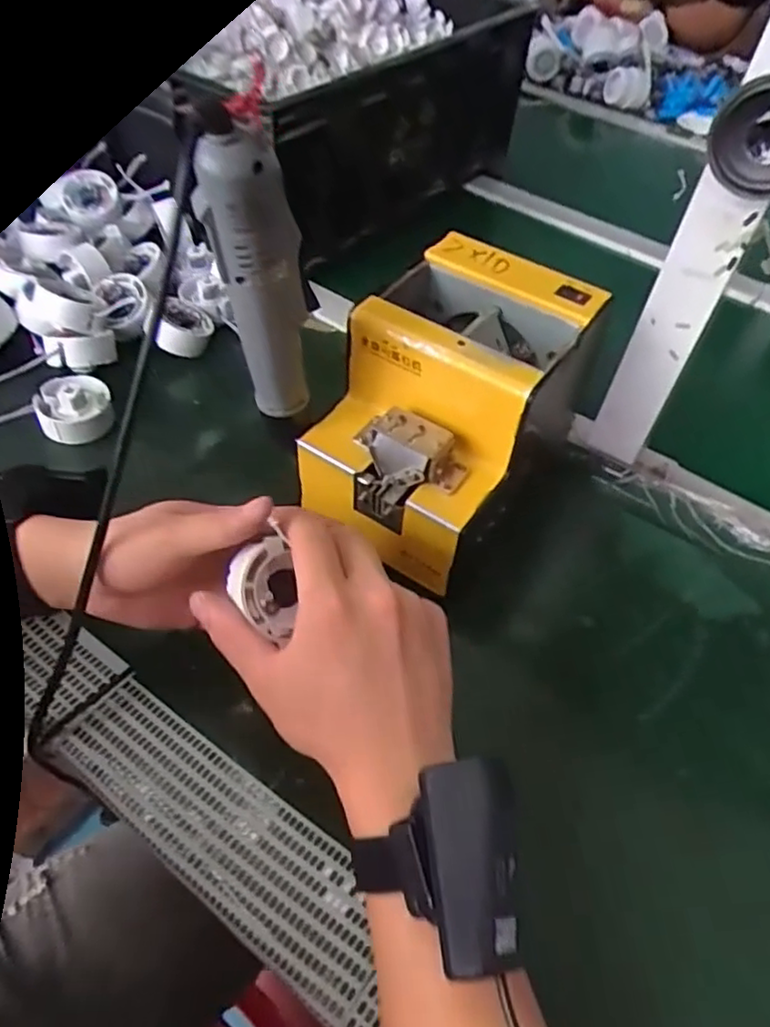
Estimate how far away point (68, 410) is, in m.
0.514
